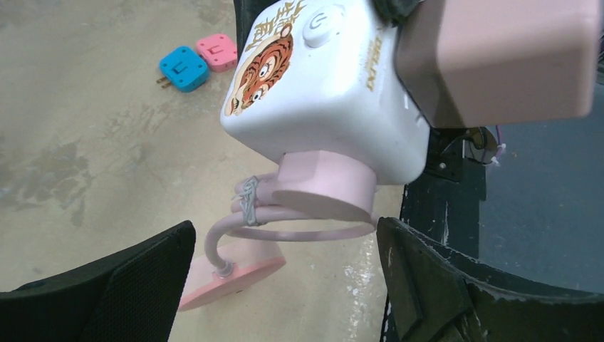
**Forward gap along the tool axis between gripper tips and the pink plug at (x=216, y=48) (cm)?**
39.8 cm

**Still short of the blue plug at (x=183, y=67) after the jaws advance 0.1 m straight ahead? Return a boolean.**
true

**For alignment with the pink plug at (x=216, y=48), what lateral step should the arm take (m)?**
0.136 m to the left

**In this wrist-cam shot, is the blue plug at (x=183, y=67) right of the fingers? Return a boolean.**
false

